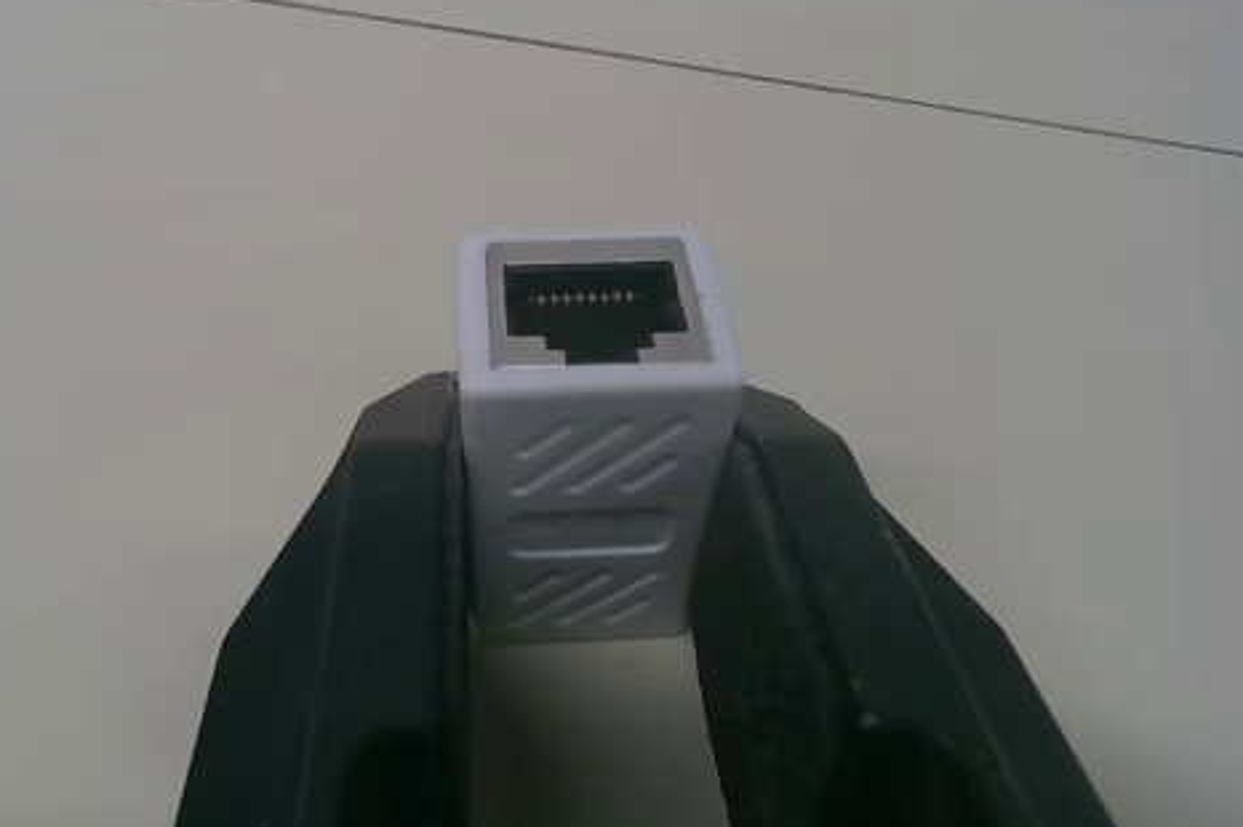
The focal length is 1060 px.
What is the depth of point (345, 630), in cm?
6.3
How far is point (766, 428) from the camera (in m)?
0.080
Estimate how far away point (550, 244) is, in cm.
8.4
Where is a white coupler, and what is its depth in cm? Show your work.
Pixel: (593, 414)
Endpoints: (463, 439), (727, 436)
Apparent span = sqrt((727 - 463)^2 + (439 - 436)^2) = 264 px
True span ≈ 2.0 cm
Depth = focal length * true span / apparent span = 1060 * 2.0 / 264 = 8.0 cm
